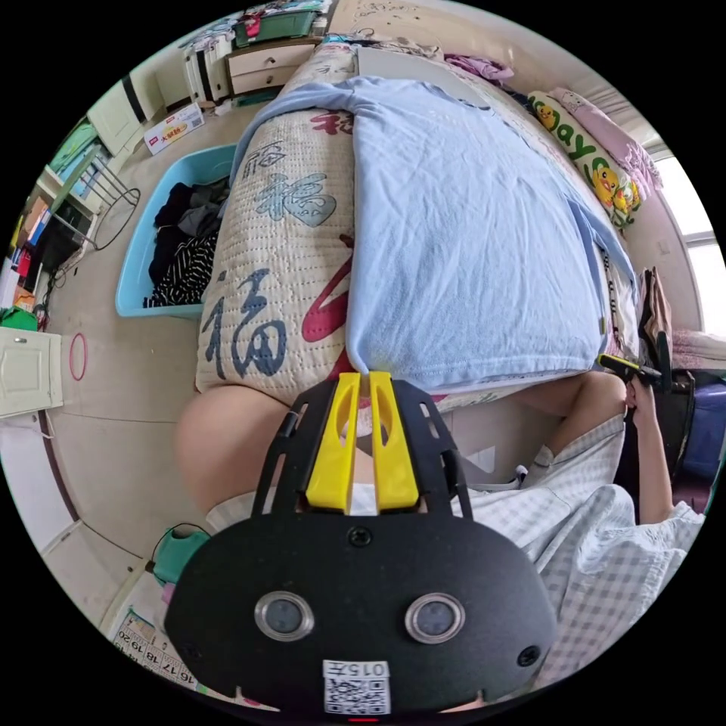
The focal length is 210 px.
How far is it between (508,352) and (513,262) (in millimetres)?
131

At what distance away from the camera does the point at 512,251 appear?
23.4 centimetres

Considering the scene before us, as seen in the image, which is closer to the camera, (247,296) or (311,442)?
(311,442)

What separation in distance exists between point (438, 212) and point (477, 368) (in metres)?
0.193

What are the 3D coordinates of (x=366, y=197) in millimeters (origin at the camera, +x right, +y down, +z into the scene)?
(-1, -174, 173)

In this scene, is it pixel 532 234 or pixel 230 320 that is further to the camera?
pixel 532 234

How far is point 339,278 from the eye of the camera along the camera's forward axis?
7.76 inches

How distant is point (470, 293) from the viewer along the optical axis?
212 mm

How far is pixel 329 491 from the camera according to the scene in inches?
2.44

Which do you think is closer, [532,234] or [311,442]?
[311,442]

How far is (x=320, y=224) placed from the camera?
20.2 cm

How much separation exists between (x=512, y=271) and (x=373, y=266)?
8.11 inches

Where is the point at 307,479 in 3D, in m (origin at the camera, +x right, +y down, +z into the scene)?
(-0.021, 0.038, 0.065)

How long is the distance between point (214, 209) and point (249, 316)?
2.102 ft

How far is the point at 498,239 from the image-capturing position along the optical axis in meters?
0.228

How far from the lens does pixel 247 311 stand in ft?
0.591

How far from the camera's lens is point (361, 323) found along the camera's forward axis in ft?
0.579

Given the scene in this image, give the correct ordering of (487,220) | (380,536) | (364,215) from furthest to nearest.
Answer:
(487,220), (364,215), (380,536)

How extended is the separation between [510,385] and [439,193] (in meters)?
0.286

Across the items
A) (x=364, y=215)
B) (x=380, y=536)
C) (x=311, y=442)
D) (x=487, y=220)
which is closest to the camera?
(x=380, y=536)

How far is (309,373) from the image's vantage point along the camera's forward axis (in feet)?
0.613

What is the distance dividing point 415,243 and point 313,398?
191mm

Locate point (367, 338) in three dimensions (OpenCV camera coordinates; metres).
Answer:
(0.000, -0.027, 0.182)
